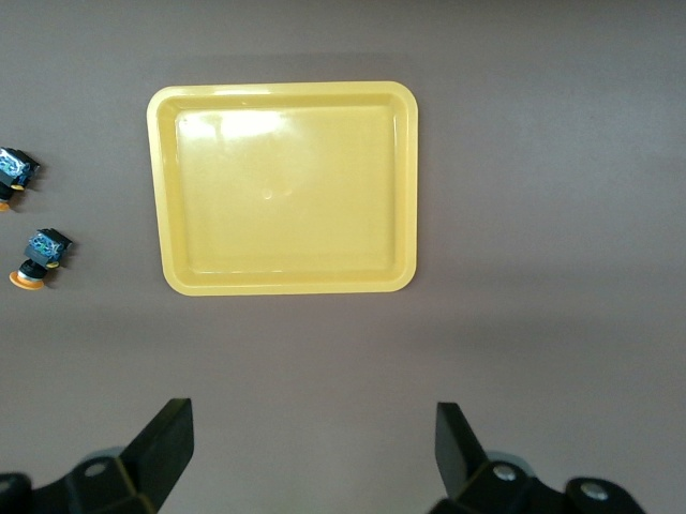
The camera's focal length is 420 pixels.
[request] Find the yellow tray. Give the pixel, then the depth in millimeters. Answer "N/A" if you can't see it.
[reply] (284, 187), 552 millimetres
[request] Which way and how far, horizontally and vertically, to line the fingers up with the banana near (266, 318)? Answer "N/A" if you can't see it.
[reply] N/A
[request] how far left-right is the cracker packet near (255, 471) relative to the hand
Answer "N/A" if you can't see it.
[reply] N/A
